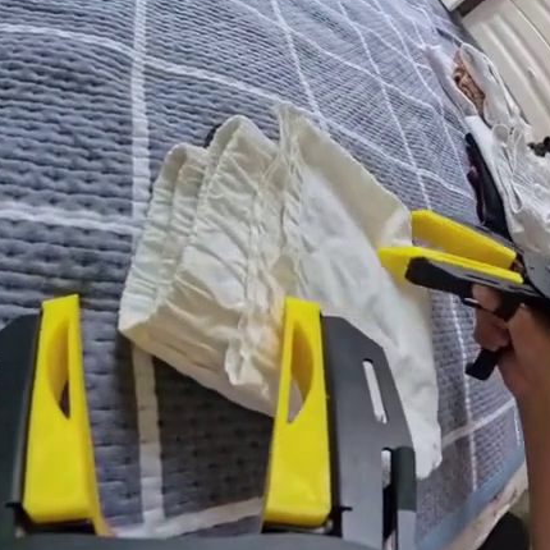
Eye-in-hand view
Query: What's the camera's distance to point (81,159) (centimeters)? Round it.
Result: approx. 17 cm
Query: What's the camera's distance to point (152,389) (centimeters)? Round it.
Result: approx. 16 cm
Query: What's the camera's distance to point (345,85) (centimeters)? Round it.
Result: approx. 41 cm
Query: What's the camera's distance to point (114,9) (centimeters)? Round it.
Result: approx. 23 cm
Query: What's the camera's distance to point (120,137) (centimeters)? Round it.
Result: approx. 19 cm
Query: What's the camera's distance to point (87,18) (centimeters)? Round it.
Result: approx. 21 cm
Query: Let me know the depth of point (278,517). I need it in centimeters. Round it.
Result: approx. 6 cm
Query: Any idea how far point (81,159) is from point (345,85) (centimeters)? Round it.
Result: approx. 35 cm
